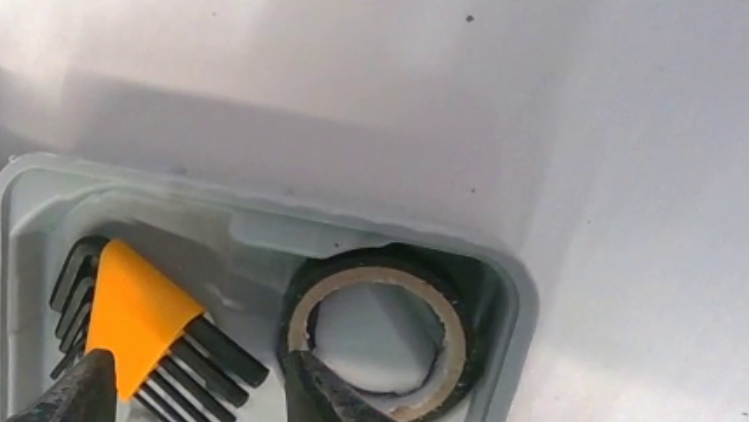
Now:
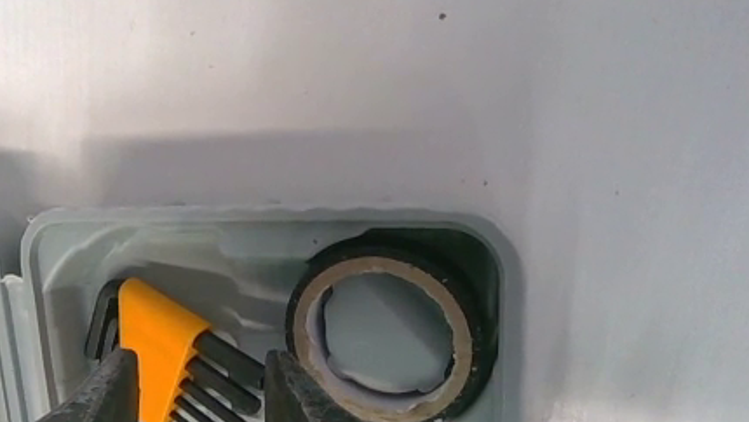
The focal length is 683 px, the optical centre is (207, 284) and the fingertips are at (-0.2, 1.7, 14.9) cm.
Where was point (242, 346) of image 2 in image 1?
[222, 326]
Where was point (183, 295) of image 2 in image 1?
[167, 264]
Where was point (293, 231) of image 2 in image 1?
[319, 231]
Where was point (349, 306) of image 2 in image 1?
[347, 306]
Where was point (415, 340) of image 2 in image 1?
[403, 347]
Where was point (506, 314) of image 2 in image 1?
[507, 341]
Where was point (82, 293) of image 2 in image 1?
[47, 238]
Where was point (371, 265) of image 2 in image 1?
[387, 276]
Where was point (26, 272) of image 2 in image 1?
out of view
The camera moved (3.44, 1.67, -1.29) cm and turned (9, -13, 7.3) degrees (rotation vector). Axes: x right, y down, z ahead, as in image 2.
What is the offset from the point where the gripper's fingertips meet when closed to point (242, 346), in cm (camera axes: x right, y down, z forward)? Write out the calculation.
In image 1: (222, 326)
Lens distortion: small
Without the rotation = (222, 326) rotated by (-9, 13, -7.3) degrees = (395, 426)
Disparity in x = 395 - 242 = 153 px
Pixels from centre = 395 - 207 = 188 px
Depth = (focal length * move right - pixels from centre * move ahead) / disparity = (683 * 3.44 - 188 * (-1.29)) / 153 = (2349.52 - (-242.52)) / 153 = 2592.04 / 153 = 16.9 cm
Right of the camera = (x - centre x) * depth / focal length = (242 - 207) * 16.9 / 683 = 0.9 cm
Down from the camera = (y - centre y) * depth / focal length = (346 - 284) * 16.9 / 683 = 1.5 cm
Offset = (right, down, depth) - fingertips = (0.9, 1.5, 16.9) - (-0.2, 1.7, 14.9) = (1.1, -0.2, 2.0) cm
If I closed now, would that point be between the fingertips? maybe
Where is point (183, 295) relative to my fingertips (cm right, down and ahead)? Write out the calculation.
In image 1: (167, 264)
Lens distortion: small
Without the rotation = (167, 264) rotated by (-9, 13, -7.3) degrees = (328, 368)
Disparity in x = 328 - 183 = 145 px
Pixels from centre = 328 - 207 = 121 px
Depth = (focal length * move right - pixels from centre * move ahead) / disparity = (683 * 3.44 - 121 * (-1.29)) / 145 = (2349.52 - (-156.09)) / 145 = 2505.61 / 145 = 17.3 cm
Right of the camera = (x - centre x) * depth / focal length = (183 - 207) * 17.3 / 683 = -0.6 cm
Down from the camera = (y - centre y) * depth / focal length = (295 - 284) * 17.3 / 683 = 0.3 cm
Offset = (right, down, depth) - fingertips = (-0.6, 0.3, 17.3) - (-0.2, 1.7, 14.9) = (-0.4, -1.4, 2.4) cm
If I closed now, would that point be between the fingertips? no
